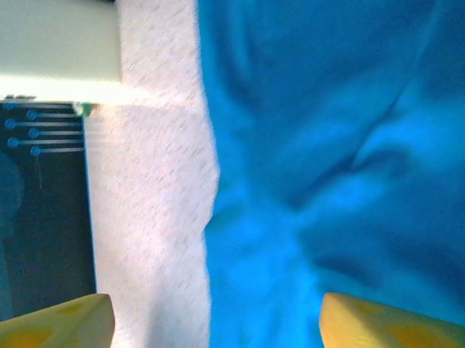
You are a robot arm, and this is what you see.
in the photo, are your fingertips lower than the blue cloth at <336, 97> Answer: Yes.
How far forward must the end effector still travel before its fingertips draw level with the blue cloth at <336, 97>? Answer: Approximately 0.081m.
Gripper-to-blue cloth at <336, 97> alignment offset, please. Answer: 0.056m to the right, 0.049m up.
